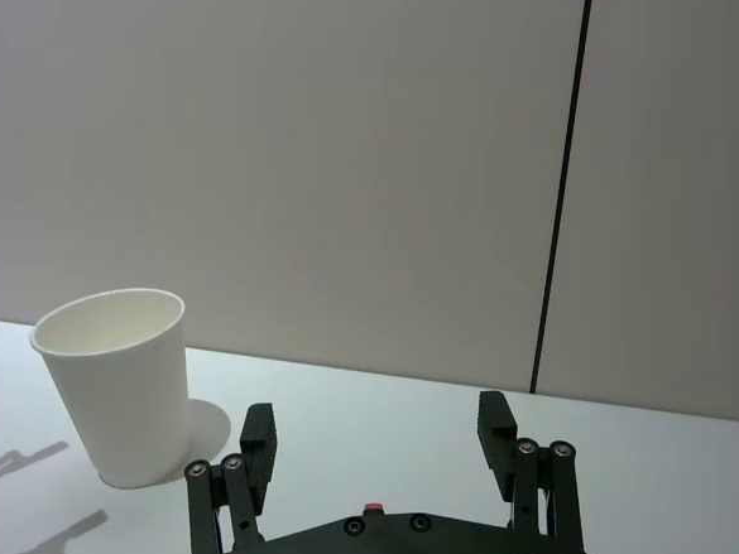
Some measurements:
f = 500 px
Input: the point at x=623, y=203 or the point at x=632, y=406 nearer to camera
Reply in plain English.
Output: Comparing the point at x=623, y=203 and the point at x=632, y=406, the smaller distance from the camera belongs to the point at x=623, y=203.
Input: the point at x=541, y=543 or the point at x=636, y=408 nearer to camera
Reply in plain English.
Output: Comparing the point at x=541, y=543 and the point at x=636, y=408, the smaller distance from the camera belongs to the point at x=541, y=543.
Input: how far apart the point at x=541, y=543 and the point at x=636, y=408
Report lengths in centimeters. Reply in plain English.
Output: The 3D distance between the point at x=541, y=543 and the point at x=636, y=408 comes to 35.5 cm.
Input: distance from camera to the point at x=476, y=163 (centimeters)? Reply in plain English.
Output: The point at x=476, y=163 sits 35.2 cm from the camera.
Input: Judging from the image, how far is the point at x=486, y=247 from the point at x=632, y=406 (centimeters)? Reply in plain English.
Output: As the crow flies, the point at x=486, y=247 to the point at x=632, y=406 is 17.8 cm.
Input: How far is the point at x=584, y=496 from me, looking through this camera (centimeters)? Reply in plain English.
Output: From the lens, the point at x=584, y=496 is about 32.8 cm away.
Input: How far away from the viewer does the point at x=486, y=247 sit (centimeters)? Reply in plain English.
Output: The camera is separated from the point at x=486, y=247 by 37.7 cm.
